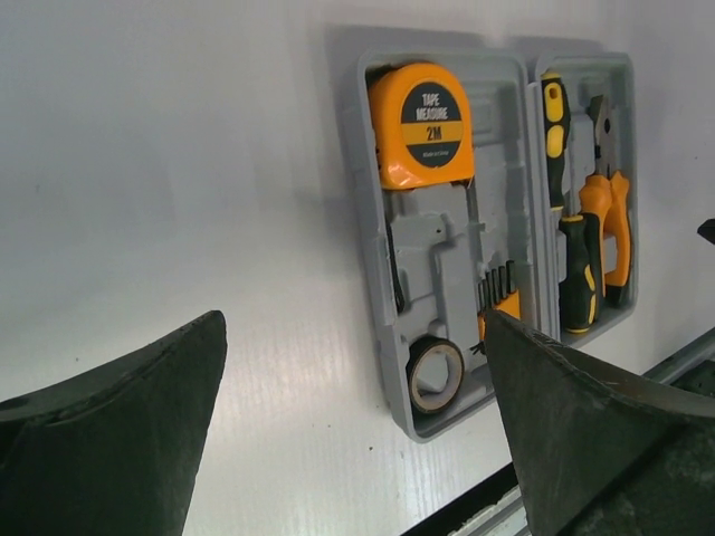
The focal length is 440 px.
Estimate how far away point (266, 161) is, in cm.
19.5
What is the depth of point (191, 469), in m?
0.12
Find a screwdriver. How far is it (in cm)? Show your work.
Pixel: (556, 112)
Endpoints: (554, 72), (563, 207)
Span in pixels = sqrt((563 - 554)**2 + (207 - 72)**2) = 135 px
Physical span ~ 8.4 cm
Distance from the camera = focal length * physical span / span in pixels = 440 * 8.4 / 135 = 27.4 cm
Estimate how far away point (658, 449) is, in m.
0.06
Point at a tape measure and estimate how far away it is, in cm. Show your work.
Pixel: (418, 101)
Endpoints: (413, 63), (430, 184)
Span in pixels = sqrt((430 - 413)**2 + (184 - 63)**2) = 122 px
Physical span ~ 5.6 cm
Distance from the camera = focal length * physical span / span in pixels = 440 * 5.6 / 122 = 20.2 cm
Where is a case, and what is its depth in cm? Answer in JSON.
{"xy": [455, 231], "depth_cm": 24.2}
